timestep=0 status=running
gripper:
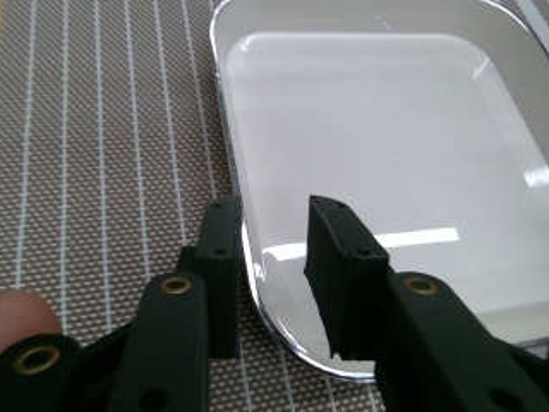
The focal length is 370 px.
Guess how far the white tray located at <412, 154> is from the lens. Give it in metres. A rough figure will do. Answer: 0.16 metres
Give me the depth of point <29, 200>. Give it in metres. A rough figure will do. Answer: 0.12 metres
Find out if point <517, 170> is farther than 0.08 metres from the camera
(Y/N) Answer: Y
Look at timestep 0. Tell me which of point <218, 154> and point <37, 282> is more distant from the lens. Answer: point <218, 154>
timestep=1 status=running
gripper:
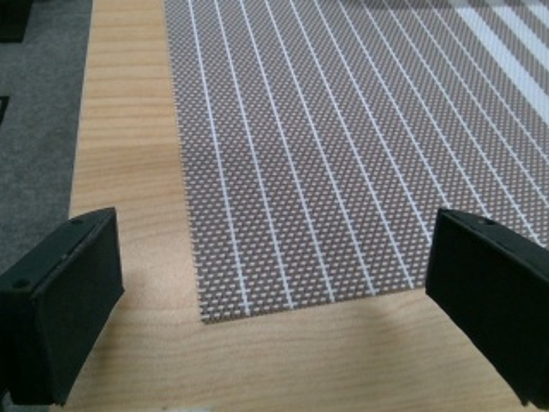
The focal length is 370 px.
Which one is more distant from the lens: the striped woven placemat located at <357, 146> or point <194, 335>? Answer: the striped woven placemat located at <357, 146>
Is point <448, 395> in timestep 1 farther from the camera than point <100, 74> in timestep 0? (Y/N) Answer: N
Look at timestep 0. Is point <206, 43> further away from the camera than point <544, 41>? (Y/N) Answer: N
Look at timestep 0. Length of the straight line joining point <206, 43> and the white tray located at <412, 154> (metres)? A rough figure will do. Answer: 0.10 metres
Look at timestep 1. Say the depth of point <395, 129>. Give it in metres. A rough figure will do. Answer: 0.15 metres
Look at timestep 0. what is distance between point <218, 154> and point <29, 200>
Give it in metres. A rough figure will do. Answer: 0.07 metres
